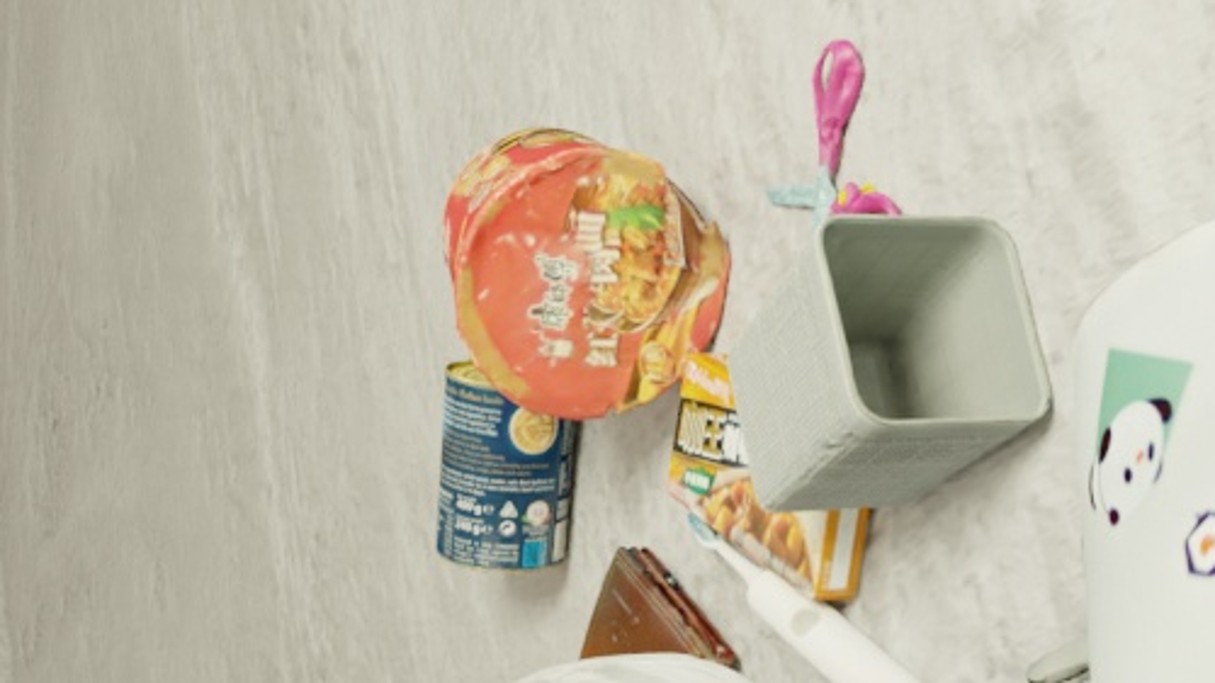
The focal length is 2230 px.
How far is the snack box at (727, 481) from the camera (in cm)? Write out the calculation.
Edges: (677, 406), (858, 592)
True size: about 12.3 cm
Apparent size = sqrt((858 - 677)^2 + (592 - 406)^2) = 260 px
Depth = focal length * true size / apparent size = 2230 * 12.3 / 260 = 105.5 cm
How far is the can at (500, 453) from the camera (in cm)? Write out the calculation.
Edges: (473, 363), (473, 568)
True size: about 11.6 cm
Apparent size = 568 - 363 = 205 px
Depth = focal length * true size / apparent size = 2230 * 11.6 / 205 = 126.2 cm
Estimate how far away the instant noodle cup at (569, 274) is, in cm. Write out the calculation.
Edges: (573, 131), (573, 421)
True size: about 14.7 cm
Apparent size = 421 - 131 = 290 px
Depth = focal length * true size / apparent size = 2230 * 14.7 / 290 = 113.0 cm
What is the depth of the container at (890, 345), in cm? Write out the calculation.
Edges: (730, 365), (1047, 365)
True size: about 13.0 cm
Apparent size = 1047 - 730 = 317 px
Depth = focal length * true size / apparent size = 2230 * 13.0 / 317 = 91.5 cm
